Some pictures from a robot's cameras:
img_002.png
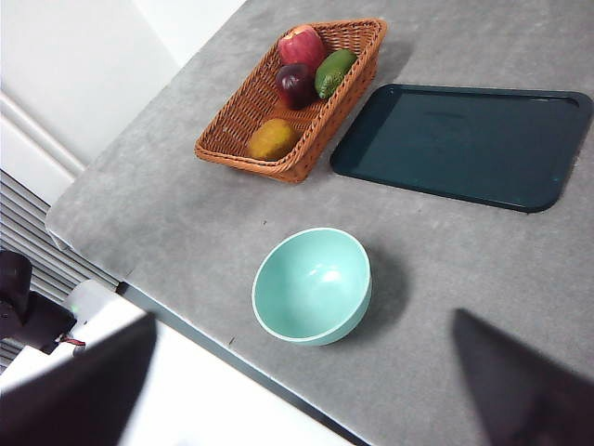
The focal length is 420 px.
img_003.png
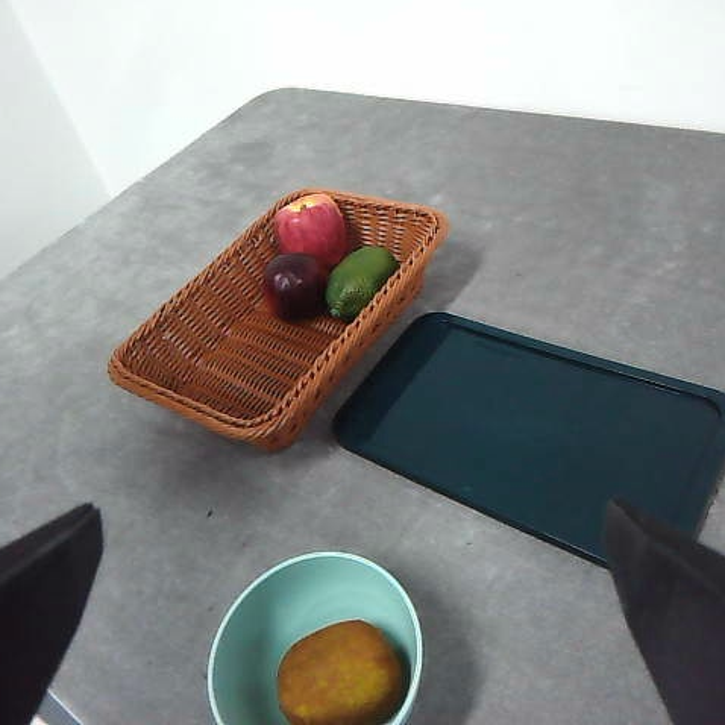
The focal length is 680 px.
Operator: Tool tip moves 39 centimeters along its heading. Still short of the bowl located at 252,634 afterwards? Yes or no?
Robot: No
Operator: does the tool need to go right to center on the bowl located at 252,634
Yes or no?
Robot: No
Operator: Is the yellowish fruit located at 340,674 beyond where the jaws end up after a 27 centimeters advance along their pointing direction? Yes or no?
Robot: No
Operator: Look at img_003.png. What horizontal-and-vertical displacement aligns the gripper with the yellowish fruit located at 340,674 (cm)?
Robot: left 0.7 and down 22.6
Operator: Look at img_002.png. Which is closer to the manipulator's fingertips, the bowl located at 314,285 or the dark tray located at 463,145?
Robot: bowl
